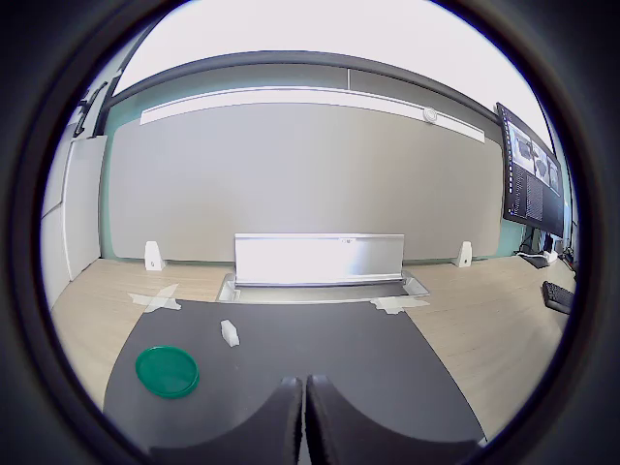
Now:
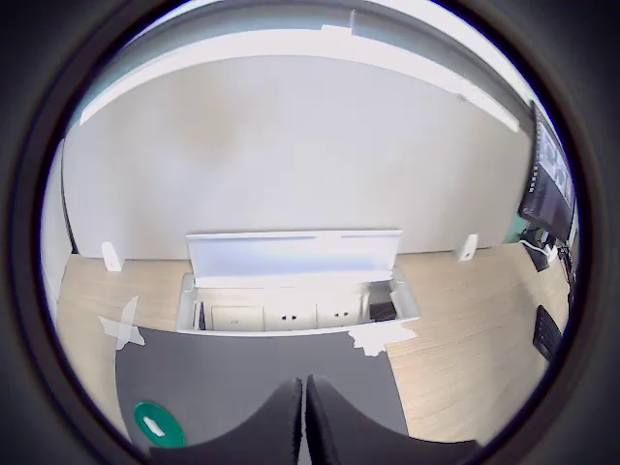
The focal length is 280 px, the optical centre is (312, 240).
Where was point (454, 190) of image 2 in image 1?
[439, 197]
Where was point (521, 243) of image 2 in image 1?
[518, 255]
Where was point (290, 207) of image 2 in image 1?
[318, 213]
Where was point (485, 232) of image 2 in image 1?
[477, 239]
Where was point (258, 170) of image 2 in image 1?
[296, 181]
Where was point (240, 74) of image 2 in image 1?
[286, 111]
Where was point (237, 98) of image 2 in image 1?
[284, 128]
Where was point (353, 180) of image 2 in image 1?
[362, 191]
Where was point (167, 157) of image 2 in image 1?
[229, 166]
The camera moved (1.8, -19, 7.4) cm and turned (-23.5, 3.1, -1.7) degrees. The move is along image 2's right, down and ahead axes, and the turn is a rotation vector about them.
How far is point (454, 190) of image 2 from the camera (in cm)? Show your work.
Same point in image 1: (439, 197)
Lens distortion: too large to triangulate
Depth by eye ≈ 35.0 cm
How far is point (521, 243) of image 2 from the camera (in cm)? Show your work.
Same point in image 1: (518, 255)
Lens distortion: too large to triangulate
Depth by eye ≈ 53.9 cm
